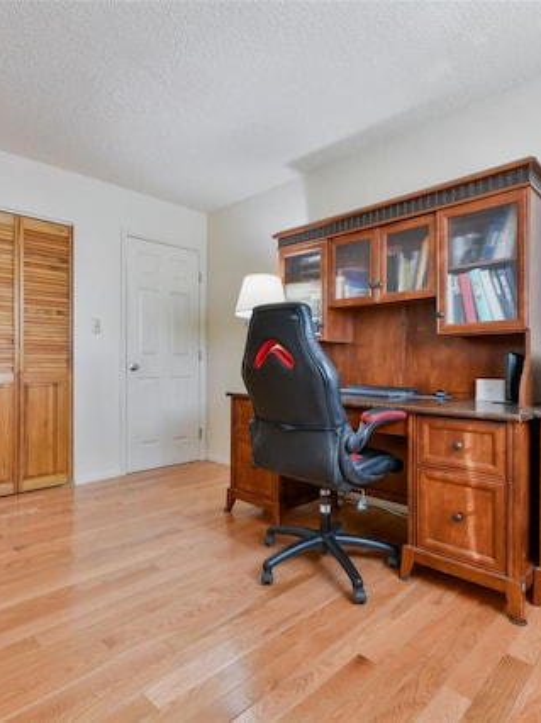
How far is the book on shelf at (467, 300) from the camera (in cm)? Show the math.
Opposite edges: (462, 272), (471, 323)
Real size ≈ 25.2 cm
Size in the image = √((471 - 462)² + (323 - 272)²) = 52 px
Focal length ≈ 450 px
Distance = focal length × real size / size in the image = 450 × 25.2 / 52 = 218.1 cm
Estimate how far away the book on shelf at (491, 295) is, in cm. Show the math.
Opposite edges: (487, 269), (498, 321)
Real size ≈ 24.8 cm
Size in the image = √((498 - 487)² + (321 - 269)²) = 53 px
Distance = focal length × real size / size in the image = 450 × 24.8 / 53 = 210.6 cm
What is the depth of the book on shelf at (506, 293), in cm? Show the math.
Opposite edges: (502, 267), (508, 320)
Real size ≈ 24.4 cm
Size in the image = √((508 - 502)² + (320 - 267)²) = 53 px
Distance = focal length × real size / size in the image = 450 × 24.4 / 53 = 207.2 cm
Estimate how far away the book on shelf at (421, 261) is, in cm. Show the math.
Opposite edges: (425, 237), (420, 289)
Real size ≈ 27.4 cm
Size in the image = √((425 - 420)² + (289 - 237)²) = 52 px
Distance = focal length × real size / size in the image = 450 × 27.4 / 52 = 237.1 cm
